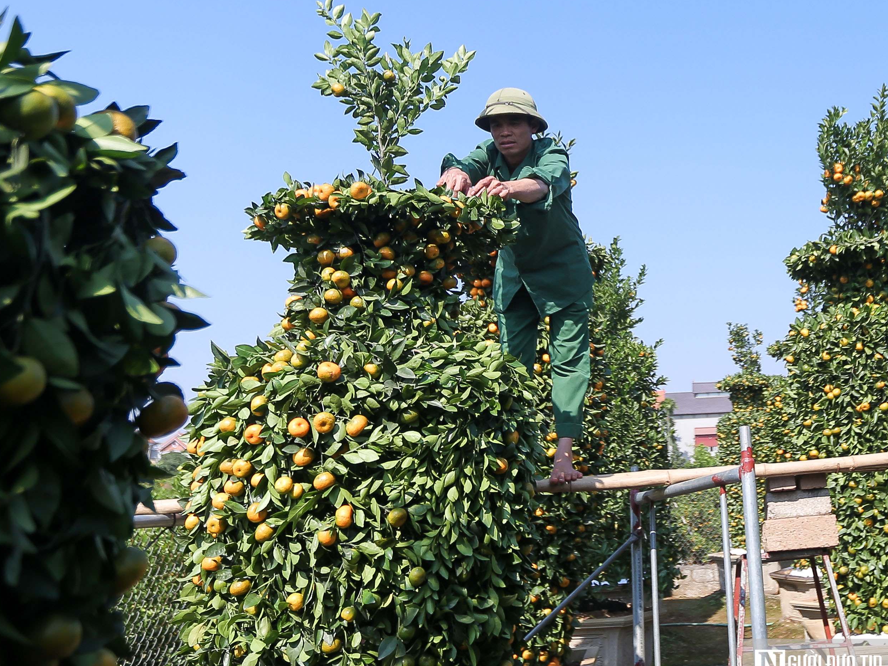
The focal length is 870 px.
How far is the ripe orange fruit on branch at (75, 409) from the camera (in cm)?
127.9
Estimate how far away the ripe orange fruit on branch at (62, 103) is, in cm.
131.8
